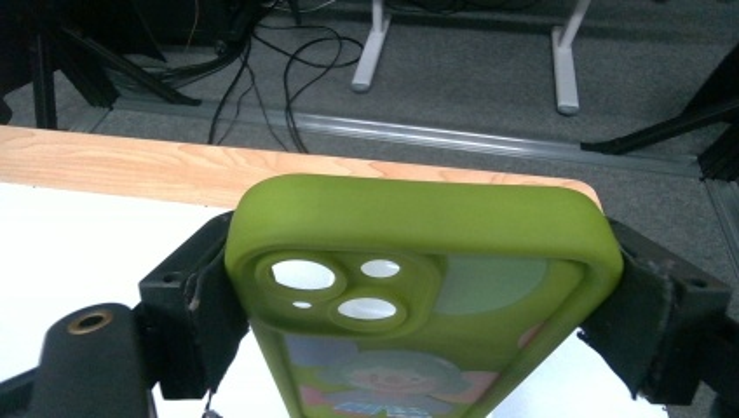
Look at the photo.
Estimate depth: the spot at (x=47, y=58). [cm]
I'd estimate 121.1 centimetres.

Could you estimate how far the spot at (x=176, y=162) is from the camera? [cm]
Close to 44.6 centimetres.

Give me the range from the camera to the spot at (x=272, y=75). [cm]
That's 150.9 centimetres.

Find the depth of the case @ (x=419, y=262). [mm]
Depth: 69 millimetres.

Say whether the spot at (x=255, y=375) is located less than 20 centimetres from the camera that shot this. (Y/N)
N

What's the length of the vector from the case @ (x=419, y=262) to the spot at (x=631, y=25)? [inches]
Just about 79.8 inches.

